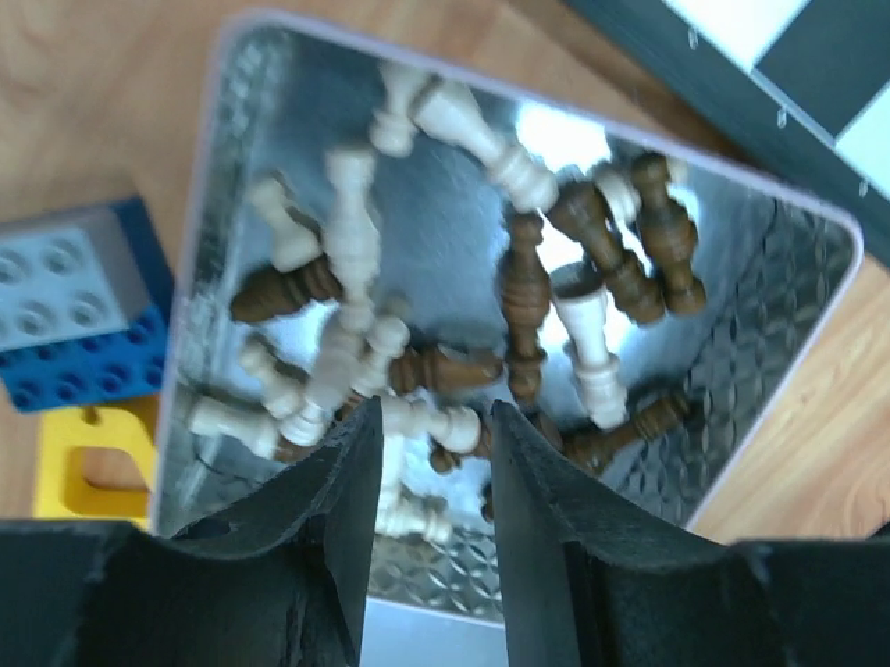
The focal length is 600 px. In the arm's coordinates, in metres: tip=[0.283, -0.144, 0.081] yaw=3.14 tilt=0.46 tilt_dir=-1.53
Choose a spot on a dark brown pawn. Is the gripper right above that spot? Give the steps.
Dark brown pawn: at (666, 228)
Spot straight below the gripper: (441, 304)
Offset right in the image ≈ 0.067 m
Offset up in the image ≈ 0.034 m
Image right, in the arm's axes = (cos(yaw), sin(yaw)) = (cos(3.14), sin(3.14)) = (-1.000, 0.002)
Image up, in the arm's axes = (-sin(yaw), cos(yaw)) = (-0.002, -1.000)
Move = offset right × image right + offset up × image up = 0.067 × (-1.000, 0.002) + 0.034 × (-0.002, -1.000) = (-0.067, -0.034) m
New position = tip + move = (0.283, -0.144) + (-0.067, -0.034) = (0.216, -0.178) m
Length of the move = √((-0.067)² + (-0.034)²) = 0.075 m
Lined up (within 0.02 m)? 0.075 ≥ 0.02, so no
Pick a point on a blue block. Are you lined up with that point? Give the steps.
Blue block: at (98, 368)
Spot straight below the gripper: (441, 304)
Offset right in the image ≈ -0.115 m
Offset up in the image ≈ -0.017 m
Image right, in the arm's axes = (cos(yaw), sin(yaw)) = (cos(3.14), sin(3.14)) = (-1.000, 0.002)
Image up, in the arm's axes = (-sin(yaw), cos(yaw)) = (-0.002, -1.000)
Move = offset right × image right + offset up × image up = -0.115 × (-1.000, 0.002) + (-0.017) × (-0.002, -1.000) = (0.115, 0.017) m
New position = tip + move = (0.283, -0.144) + (0.115, 0.017) = (0.398, -0.127) m
Length of the move = √(0.115² + 0.017²) = 0.116 m
Lined up (within 0.02 m)? 0.116 ≥ 0.02, so no
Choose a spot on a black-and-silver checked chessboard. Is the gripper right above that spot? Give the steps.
Black-and-silver checked chessboard: at (858, 89)
Spot straight below the gripper: (441, 304)
Offset right in the image ≈ 0.116 m
Offset up in the image ≈ 0.073 m
Image right, in the arm's axes = (cos(yaw), sin(yaw)) = (cos(3.14), sin(3.14)) = (-1.000, 0.002)
Image up, in the arm's axes = (-sin(yaw), cos(yaw)) = (-0.002, -1.000)
Move = offset right × image right + offset up × image up = 0.116 × (-1.000, 0.002) + 0.073 × (-0.002, -1.000) = (-0.116, -0.073) m
New position = tip + move = (0.283, -0.144) + (-0.116, -0.073) = (0.167, -0.217) m
Length of the move = √((-0.116)² + (-0.073)²) = 0.137 m
Lined up (within 0.02 m)? 0.137 ≥ 0.02, so no
